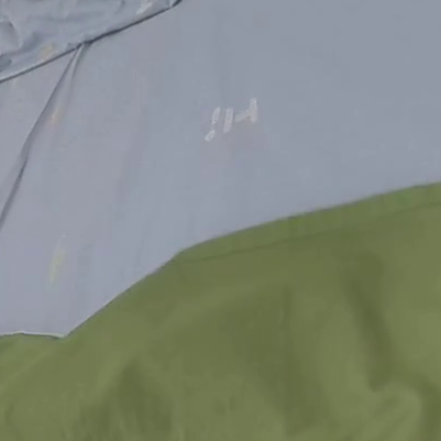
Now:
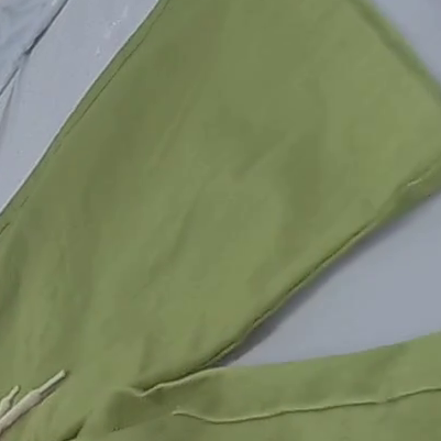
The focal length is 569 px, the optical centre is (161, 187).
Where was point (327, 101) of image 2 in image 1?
out of view
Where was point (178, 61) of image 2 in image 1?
[332, 248]
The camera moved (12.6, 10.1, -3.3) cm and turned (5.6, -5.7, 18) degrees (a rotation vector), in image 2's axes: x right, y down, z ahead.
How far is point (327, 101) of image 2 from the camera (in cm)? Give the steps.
Match in image 1: out of view, so can't triangulate
Estimated depth ≈ 20.7 cm
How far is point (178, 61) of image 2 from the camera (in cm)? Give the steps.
Match in image 1: (332, 248)
Lens distortion: too large to triangulate
Estimated depth ≈ 32.8 cm
